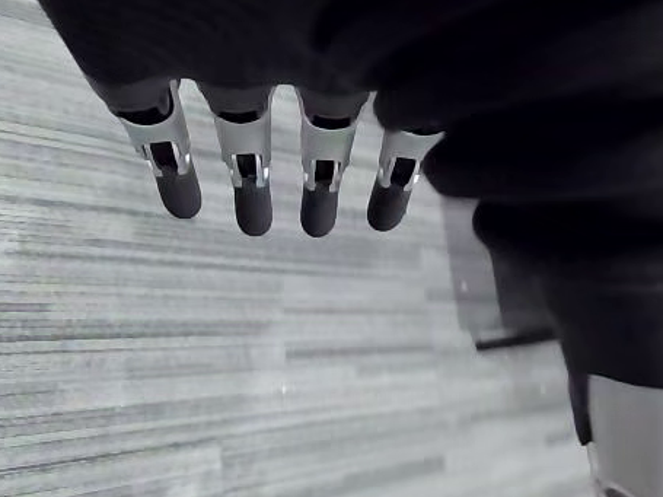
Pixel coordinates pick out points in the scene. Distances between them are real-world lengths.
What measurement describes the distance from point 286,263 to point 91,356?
0.898 ft

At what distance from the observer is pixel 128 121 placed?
0.405ft

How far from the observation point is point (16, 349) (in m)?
0.464

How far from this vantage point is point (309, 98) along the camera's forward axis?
0.361ft

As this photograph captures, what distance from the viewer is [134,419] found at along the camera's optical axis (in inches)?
19.37

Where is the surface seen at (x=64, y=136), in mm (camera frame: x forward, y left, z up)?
(555, 321, 133)

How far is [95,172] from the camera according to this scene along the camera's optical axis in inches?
22.03

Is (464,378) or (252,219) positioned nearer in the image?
(252,219)

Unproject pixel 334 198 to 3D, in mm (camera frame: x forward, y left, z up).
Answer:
(172, -1, 19)

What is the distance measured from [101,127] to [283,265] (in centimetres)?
28.8

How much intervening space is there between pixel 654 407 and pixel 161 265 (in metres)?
0.548

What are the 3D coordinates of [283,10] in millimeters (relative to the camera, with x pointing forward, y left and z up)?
(70, 7, 35)

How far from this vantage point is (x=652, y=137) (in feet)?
0.192

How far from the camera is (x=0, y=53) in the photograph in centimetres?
55.0

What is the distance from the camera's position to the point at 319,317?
25.50 inches

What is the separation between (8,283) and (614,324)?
563mm

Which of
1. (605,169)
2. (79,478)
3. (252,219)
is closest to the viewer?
(605,169)

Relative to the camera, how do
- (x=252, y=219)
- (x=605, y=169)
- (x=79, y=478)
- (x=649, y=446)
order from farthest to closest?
(x=79, y=478) > (x=252, y=219) > (x=649, y=446) > (x=605, y=169)

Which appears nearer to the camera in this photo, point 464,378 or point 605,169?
point 605,169

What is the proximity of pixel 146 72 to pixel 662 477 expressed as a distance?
15.3cm

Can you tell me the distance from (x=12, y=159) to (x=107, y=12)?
55.4cm

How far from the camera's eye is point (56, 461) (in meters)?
0.446

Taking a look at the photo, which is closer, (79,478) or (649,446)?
(649,446)
